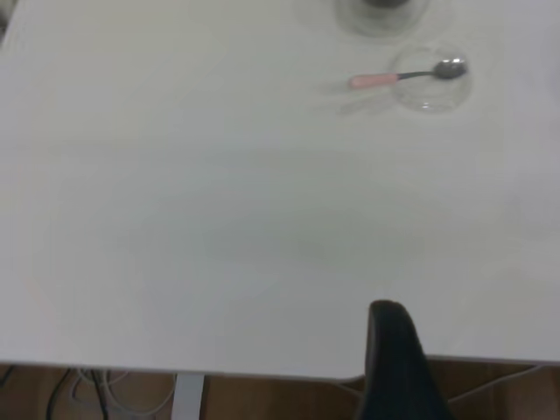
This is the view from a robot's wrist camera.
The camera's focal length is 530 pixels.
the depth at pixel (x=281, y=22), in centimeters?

Its depth is about 62.0 cm.

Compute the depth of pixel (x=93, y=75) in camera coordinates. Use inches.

23.3 in or so.

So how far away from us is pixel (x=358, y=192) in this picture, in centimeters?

Close to 52.5 cm.

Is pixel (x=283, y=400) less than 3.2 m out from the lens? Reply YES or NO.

YES.

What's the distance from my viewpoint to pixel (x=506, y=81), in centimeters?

It's about 57.7 cm away.

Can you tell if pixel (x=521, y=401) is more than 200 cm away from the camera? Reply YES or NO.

NO.

